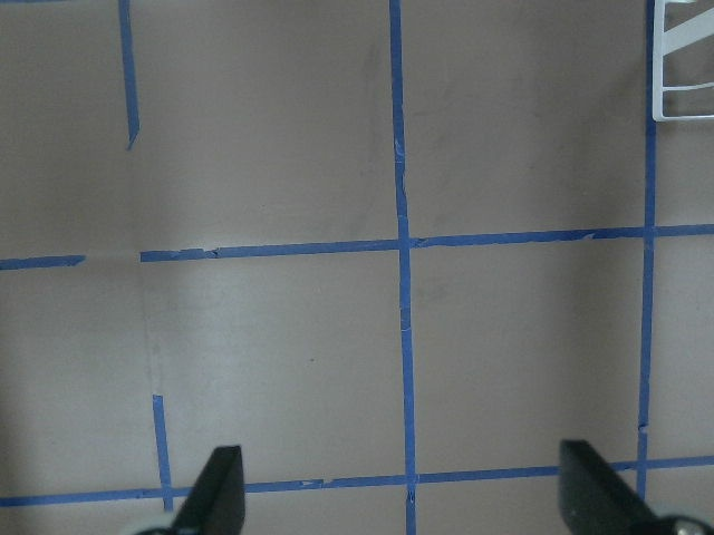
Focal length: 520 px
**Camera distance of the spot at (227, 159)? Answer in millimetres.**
approx. 480mm

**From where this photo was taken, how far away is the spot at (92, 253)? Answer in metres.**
approx. 0.487m

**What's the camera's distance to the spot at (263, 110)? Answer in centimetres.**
approx. 47.5cm

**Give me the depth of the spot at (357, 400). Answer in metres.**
approx. 0.512m

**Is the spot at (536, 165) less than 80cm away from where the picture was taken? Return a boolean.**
true

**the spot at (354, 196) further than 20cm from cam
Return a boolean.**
true

